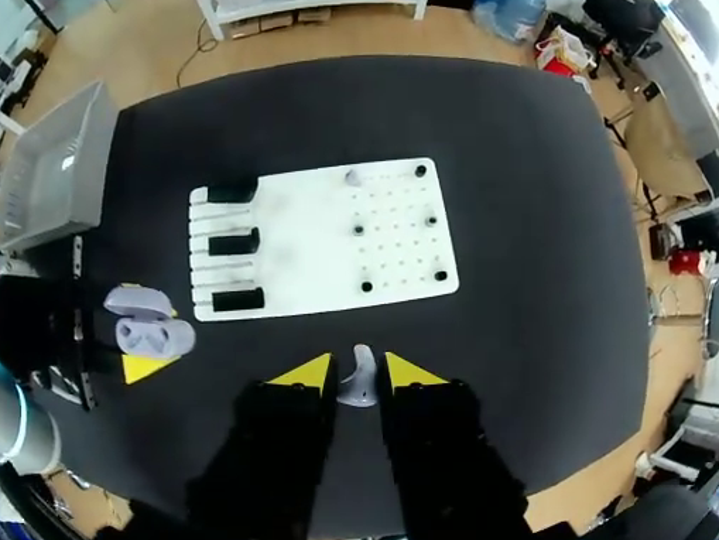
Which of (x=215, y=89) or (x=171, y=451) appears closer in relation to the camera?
(x=171, y=451)

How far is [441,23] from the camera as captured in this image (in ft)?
3.991

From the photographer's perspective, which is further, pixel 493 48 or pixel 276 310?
pixel 493 48

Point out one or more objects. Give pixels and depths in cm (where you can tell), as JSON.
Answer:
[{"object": "case", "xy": [147, 324], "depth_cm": 14.1}, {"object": "small white earbud", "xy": [359, 378]}]

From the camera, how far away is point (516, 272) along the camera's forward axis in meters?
0.324

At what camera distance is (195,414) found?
298mm

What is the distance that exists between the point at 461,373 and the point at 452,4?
6.495ft

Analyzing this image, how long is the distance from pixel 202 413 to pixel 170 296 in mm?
149

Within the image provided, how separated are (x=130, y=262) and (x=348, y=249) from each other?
29.6cm

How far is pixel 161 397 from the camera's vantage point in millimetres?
298

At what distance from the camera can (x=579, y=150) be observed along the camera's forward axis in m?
0.347

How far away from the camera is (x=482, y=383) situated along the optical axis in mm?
311

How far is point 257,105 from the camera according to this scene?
0.340 m

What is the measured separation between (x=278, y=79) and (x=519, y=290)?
42.1 centimetres

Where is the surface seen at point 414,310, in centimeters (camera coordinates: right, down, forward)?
(5.9, 4.4, 31.7)

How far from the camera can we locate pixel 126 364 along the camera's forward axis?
14.2 cm

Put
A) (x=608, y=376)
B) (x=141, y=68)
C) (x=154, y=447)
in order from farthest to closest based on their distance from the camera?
(x=141, y=68) → (x=608, y=376) → (x=154, y=447)

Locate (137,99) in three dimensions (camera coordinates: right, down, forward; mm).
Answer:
(-1284, -935, 1139)
